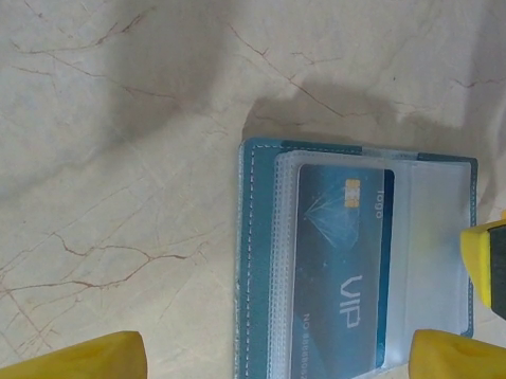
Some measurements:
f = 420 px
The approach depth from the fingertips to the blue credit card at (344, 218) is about 7.5 cm.
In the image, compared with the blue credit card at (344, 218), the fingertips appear lower.
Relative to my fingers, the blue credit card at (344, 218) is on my right.
